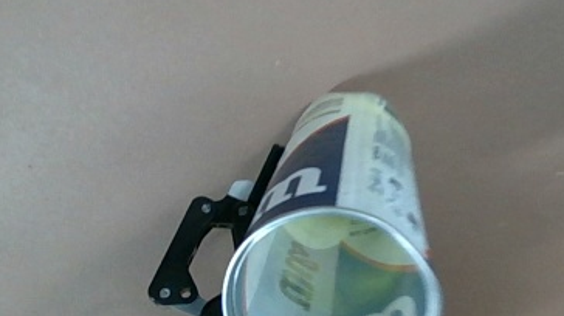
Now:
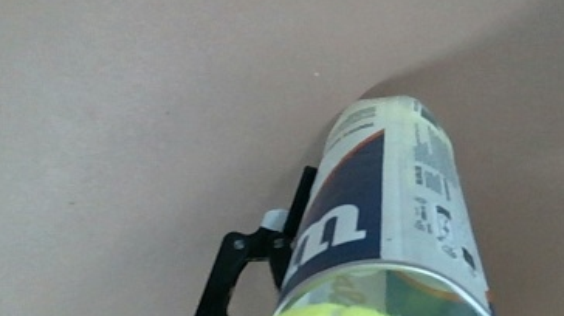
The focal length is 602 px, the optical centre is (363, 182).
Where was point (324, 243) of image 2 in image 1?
[288, 195]
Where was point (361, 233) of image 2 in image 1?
[321, 187]
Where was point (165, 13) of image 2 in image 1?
out of view
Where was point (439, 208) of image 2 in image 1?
[392, 179]
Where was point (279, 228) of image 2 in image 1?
[244, 198]
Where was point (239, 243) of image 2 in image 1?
[206, 207]
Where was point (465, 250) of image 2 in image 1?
[411, 214]
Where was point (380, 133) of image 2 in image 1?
[345, 118]
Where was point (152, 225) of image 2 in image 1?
[109, 195]
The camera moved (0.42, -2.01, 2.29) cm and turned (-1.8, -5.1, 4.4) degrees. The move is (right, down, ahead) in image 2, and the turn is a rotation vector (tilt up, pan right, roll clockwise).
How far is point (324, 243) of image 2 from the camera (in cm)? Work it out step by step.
Match in image 1: (288, 195)
Lens distortion: small
With the camera's turn undone = (288, 195) rotated by (1.8, 5.1, -4.4) degrees = (342, 180)
Disparity in y = 180 − 243 = -63 px
Pixels from centre = 180 − 182 = -2 px
Depth = (focal length × move down − pixels from centre × move ahead) ÷ disparity = (602 × (-2.01) − (-2) × 2.29) ÷ (-63) = (-1210.02 − (-4.58)) ÷ (-63) = -1205.44 ÷ (-63) = 19.1 cm
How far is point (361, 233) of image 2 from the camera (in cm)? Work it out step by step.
Match in image 1: (321, 187)
Lens distortion: small
With the camera's turn undone = (321, 187) rotated by (1.8, 5.1, -4.4) degrees = (374, 169)
Disparity in y = 169 − 233 = -64 px
Pixels from centre = 169 − 182 = -13 px
Depth = (focal length × move down − pixels from centre × move ahead) ÷ disparity = (602 × (-2.01) − (-13) × 2.29) ÷ (-64) = (-1210.02 − (-29.77)) ÷ (-64) = -1180.25 ÷ (-64) = 18.4 cm
